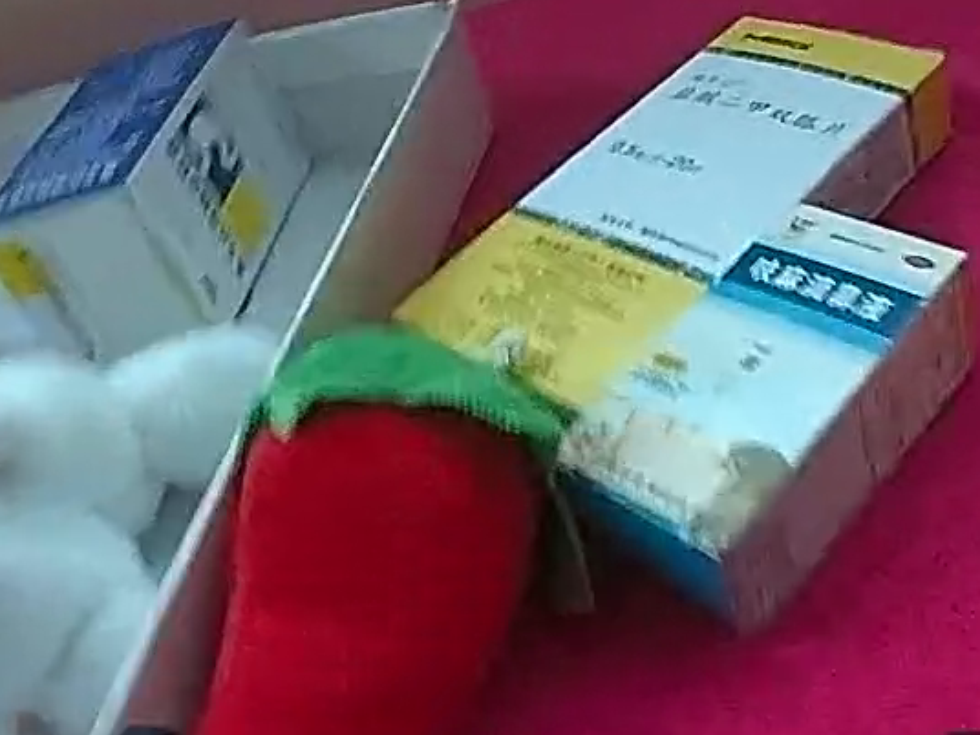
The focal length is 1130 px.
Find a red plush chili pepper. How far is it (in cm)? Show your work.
Pixel: (388, 509)
Edge pixels: (221, 642), (479, 692)
Apparent span = √((479 - 221)² + (692 - 642)²) = 263 px
Real span ≈ 3.8 cm
Depth = focal length × real span / apparent span = 1130 × 3.8 / 263 = 16.3 cm
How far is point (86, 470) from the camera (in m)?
0.191
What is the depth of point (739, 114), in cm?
22.5
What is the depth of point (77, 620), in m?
0.172
